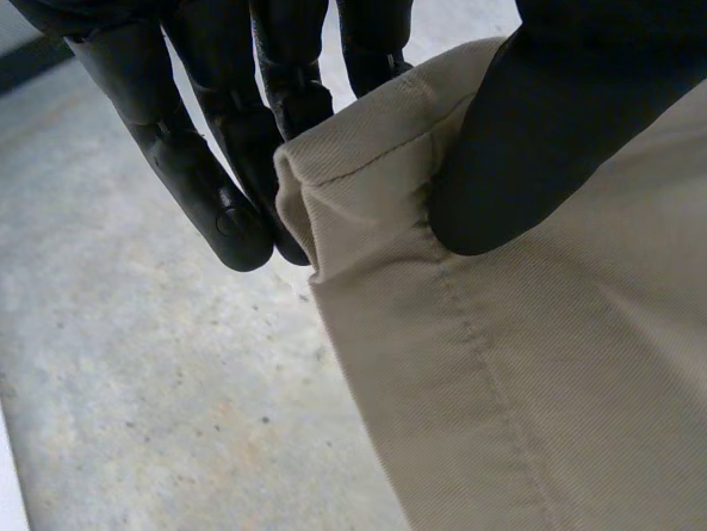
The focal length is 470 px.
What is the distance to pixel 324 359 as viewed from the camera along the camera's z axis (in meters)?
0.690

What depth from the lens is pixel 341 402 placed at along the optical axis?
2.147ft

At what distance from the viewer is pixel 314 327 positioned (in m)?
0.717

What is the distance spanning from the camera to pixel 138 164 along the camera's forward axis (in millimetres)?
940

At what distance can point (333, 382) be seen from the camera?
67.1 centimetres
